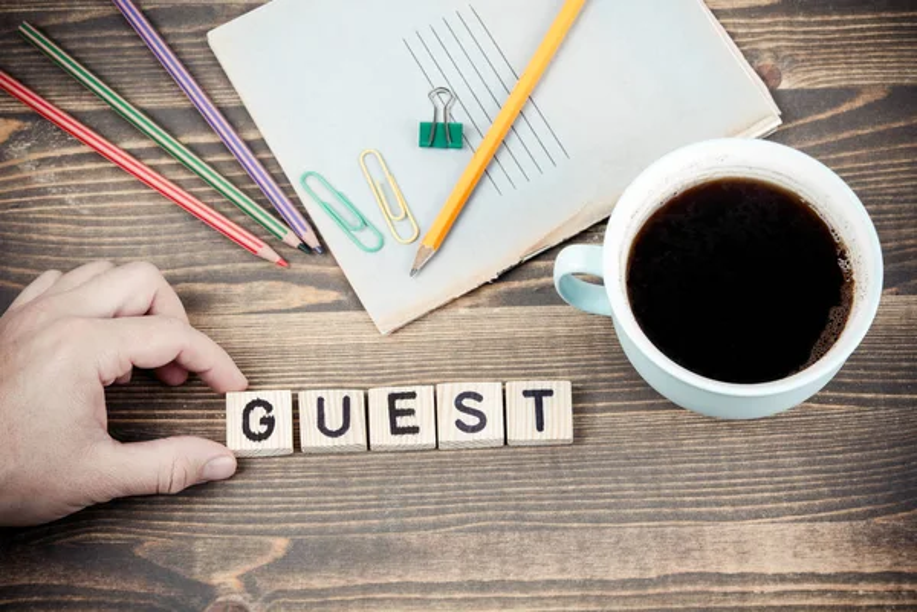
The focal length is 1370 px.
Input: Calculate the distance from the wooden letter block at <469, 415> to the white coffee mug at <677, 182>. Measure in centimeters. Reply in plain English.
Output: approx 14.2 centimetres
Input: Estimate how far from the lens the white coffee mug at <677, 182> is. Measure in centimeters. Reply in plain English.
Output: It's about 58.1 centimetres away.
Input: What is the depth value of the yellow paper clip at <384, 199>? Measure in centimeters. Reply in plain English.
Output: Close to 65.2 centimetres.
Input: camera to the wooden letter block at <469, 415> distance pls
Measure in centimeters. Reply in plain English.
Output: Around 62.4 centimetres.
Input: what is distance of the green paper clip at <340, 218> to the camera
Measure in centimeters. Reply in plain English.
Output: Looks like 65.0 centimetres.
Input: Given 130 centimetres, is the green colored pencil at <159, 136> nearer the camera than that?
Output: Yes
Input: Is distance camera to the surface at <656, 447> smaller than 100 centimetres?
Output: Yes
